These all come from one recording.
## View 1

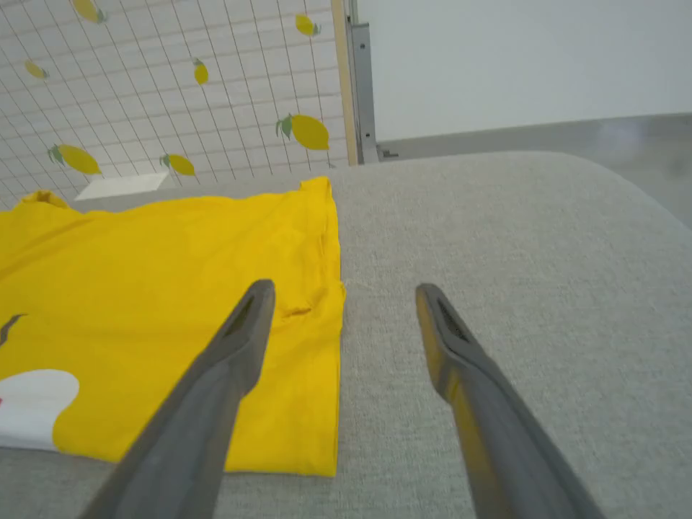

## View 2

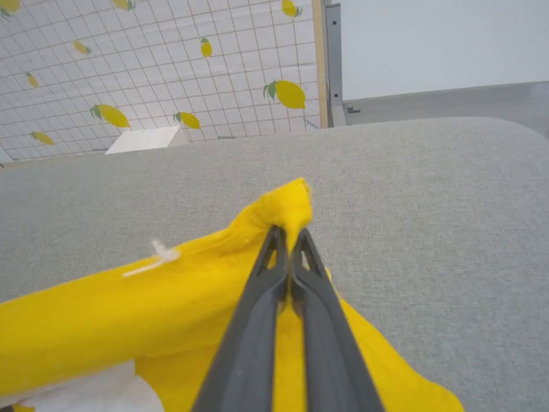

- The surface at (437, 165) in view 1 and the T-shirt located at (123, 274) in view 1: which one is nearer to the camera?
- the T-shirt located at (123, 274) in view 1
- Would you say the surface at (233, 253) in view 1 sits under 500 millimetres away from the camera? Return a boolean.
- true
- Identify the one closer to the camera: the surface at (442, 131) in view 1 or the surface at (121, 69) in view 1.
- the surface at (121, 69) in view 1
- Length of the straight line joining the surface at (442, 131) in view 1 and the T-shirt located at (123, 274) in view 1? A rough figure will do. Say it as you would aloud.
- nine hundred twenty-nine millimetres
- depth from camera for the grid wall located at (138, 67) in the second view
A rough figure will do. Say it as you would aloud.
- eight hundred fourteen millimetres
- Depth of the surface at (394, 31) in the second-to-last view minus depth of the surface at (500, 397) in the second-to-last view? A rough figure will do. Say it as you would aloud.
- seven hundred fifty-two millimetres
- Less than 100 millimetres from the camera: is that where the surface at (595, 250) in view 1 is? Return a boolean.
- false
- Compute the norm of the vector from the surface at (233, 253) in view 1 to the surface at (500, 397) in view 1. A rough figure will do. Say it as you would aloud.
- two hundred thirty-one millimetres
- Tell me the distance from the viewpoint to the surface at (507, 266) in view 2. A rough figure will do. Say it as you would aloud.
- two hundred seven millimetres
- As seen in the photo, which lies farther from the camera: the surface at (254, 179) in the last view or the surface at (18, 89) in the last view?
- the surface at (18, 89) in the last view
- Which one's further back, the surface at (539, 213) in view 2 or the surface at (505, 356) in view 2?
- the surface at (539, 213) in view 2
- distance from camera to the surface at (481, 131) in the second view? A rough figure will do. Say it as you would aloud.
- three hundred thirty-one millimetres
